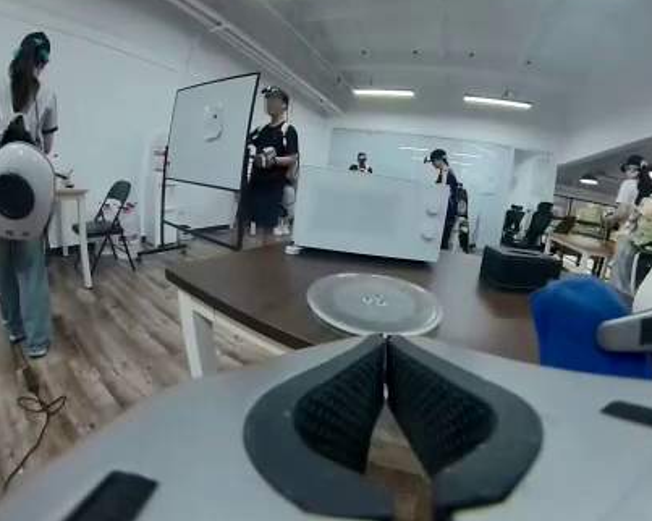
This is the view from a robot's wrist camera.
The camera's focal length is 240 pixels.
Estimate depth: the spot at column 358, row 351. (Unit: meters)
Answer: approximately 0.10 metres
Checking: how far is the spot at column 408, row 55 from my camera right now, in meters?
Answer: approximately 3.50 metres
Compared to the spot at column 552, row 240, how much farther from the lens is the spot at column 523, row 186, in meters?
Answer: approximately 1.67 metres
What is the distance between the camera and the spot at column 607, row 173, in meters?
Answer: approximately 2.59 metres
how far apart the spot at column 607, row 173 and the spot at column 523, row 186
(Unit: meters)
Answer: approximately 1.85 metres
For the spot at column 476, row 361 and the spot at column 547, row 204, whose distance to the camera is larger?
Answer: the spot at column 547, row 204
